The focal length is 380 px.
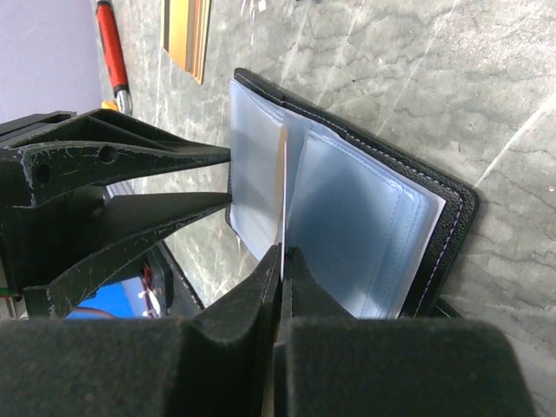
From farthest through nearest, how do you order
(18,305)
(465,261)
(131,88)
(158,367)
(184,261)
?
1. (131,88)
2. (184,261)
3. (18,305)
4. (465,261)
5. (158,367)

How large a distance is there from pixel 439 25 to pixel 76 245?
0.18m

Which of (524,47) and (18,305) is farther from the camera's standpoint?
(18,305)

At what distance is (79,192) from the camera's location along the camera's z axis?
8.01 inches

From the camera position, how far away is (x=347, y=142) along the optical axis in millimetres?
145

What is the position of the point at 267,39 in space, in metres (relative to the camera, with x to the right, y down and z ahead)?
(-0.005, -0.085, 0.189)

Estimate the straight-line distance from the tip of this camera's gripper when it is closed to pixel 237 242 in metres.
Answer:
0.12

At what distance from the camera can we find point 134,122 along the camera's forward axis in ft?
0.73

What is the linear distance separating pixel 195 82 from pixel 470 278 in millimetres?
235

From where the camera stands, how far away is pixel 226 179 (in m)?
0.26

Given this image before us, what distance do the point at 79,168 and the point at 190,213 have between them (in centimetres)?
6.9

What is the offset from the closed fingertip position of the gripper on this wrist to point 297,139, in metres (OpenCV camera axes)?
(0.006, -0.049, 0.020)

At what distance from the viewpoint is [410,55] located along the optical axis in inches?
4.70

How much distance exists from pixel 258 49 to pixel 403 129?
10.5 cm

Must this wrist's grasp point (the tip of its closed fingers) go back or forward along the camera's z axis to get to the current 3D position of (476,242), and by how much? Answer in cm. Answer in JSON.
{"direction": "back", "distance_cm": 3.9}

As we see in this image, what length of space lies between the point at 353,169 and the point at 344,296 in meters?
0.05

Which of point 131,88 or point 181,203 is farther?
point 131,88

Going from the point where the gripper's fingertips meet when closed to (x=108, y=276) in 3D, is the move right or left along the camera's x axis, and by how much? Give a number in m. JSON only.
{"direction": "left", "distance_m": 0.086}

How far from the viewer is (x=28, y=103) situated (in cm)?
61.9

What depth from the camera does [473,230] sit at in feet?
0.36

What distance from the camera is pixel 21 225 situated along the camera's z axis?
0.15 meters

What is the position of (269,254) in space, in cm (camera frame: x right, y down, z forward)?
(-0.3, 1.6, 13.2)

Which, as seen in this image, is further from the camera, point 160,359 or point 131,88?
point 131,88

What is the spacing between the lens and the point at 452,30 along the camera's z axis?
0.11 metres

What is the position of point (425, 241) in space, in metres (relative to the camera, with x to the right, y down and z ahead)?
(0.048, 0.011, 0.120)

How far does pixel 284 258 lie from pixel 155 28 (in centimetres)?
29.6

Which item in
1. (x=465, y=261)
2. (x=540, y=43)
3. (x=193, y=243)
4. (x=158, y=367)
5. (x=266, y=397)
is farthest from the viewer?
(x=193, y=243)
